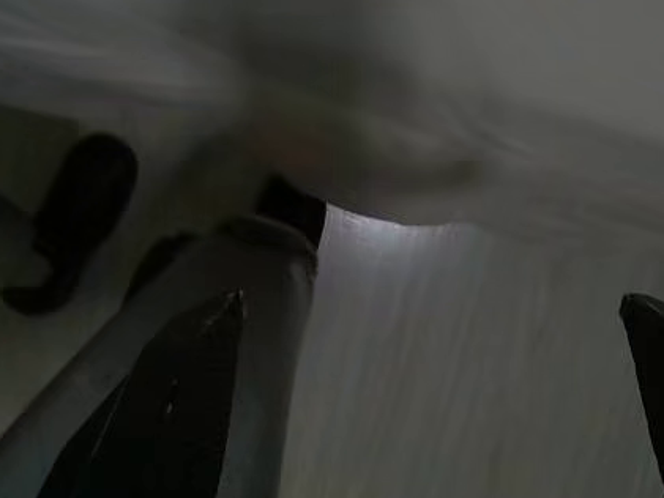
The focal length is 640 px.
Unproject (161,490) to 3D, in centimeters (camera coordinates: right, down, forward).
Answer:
(-2.0, 2.8, 7.8)

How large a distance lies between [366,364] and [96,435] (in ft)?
1.966

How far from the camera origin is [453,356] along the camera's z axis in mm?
659

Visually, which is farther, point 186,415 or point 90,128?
point 90,128

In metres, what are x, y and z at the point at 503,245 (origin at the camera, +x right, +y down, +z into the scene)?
(0.171, -0.004, 0.627)

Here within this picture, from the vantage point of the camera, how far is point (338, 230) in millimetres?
631

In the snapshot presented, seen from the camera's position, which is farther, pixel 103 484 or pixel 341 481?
pixel 341 481

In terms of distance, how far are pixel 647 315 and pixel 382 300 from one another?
0.547 meters

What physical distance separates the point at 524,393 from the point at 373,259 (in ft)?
0.712

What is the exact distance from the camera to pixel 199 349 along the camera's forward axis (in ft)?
0.305

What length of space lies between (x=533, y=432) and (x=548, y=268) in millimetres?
182

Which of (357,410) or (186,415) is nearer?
(186,415)

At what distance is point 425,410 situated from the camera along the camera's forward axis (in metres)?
0.675

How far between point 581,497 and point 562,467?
4.4 centimetres

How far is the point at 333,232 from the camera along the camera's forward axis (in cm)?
63.0

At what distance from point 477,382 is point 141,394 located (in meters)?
0.620

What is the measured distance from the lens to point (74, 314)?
669 mm

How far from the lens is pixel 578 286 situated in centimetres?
63.7

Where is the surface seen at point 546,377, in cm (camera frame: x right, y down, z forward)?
(22.5, 13.5, 66.2)

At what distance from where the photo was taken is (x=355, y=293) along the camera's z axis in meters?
0.647

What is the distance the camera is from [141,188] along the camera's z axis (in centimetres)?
64.5
